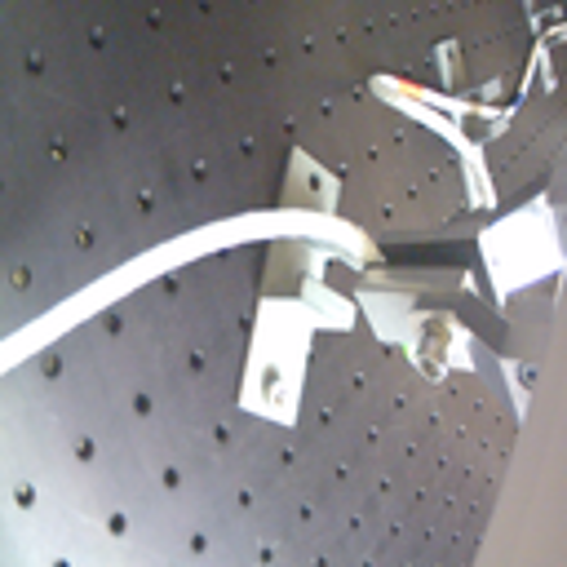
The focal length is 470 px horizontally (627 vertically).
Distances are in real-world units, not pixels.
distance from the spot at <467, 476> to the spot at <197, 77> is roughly 0.253 meters
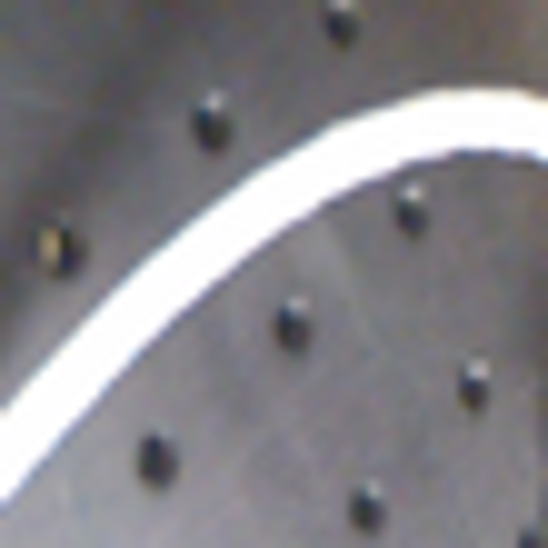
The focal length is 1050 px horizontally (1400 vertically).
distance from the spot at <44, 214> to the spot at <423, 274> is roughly 0.060 meters
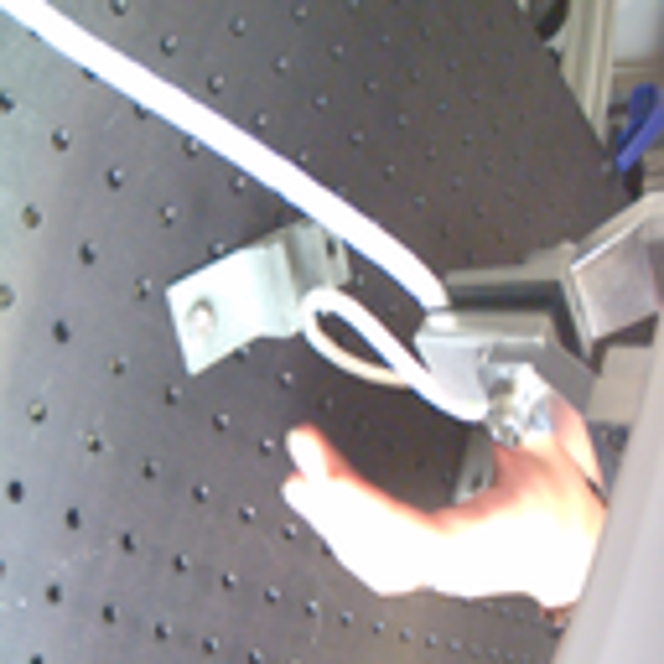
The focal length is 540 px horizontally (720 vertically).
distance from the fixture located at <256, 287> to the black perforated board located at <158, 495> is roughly 0.077 meters
